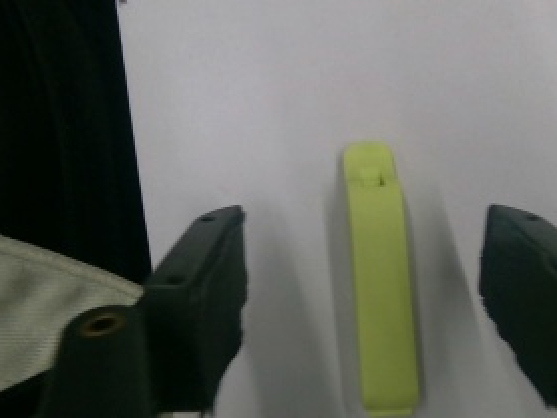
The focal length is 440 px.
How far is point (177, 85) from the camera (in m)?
0.120
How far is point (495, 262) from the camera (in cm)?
8.8
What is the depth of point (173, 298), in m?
0.064
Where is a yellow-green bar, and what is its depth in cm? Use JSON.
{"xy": [375, 193], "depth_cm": 10.8}
